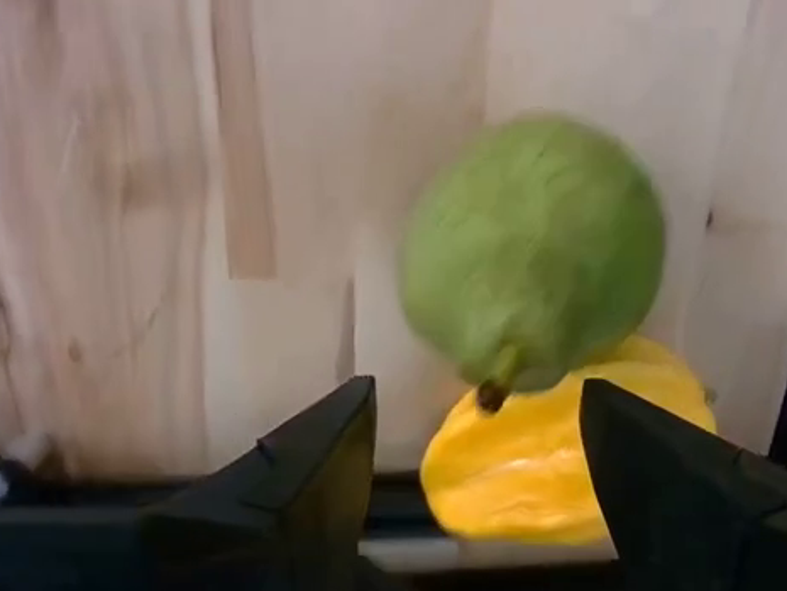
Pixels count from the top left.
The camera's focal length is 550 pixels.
Operator: Estimate how much forward motion is left before the fingertips come level with the yellow fruit at (554, 461). Use inches. Reply in plain English.
Robot: The along-axis distance from the fingertips to the yellow fruit at (554, 461) works out to 2.3 inches.
Operator: need to line the fingers up with the yellow fruit at (554, 461), which way, left or right? Reply in plain English.
Robot: With respect to the fingers, the yellow fruit at (554, 461) is located on the right.
Operator: State whether the green pear at (535, 248) appears left or right of the gripper. Reply in plain English.
Robot: To reach the green pear at (535, 248), the hand has to go right.
Operator: Vertical offset of the yellow fruit at (554, 461) w.r.t. gripper axis, gripper frame. Use inches. Reply in plain English.
Robot: In the wrist camera image, the vertical offset of the yellow fruit at (554, 461) from the gripper's pointing line is 2.2 inches down.
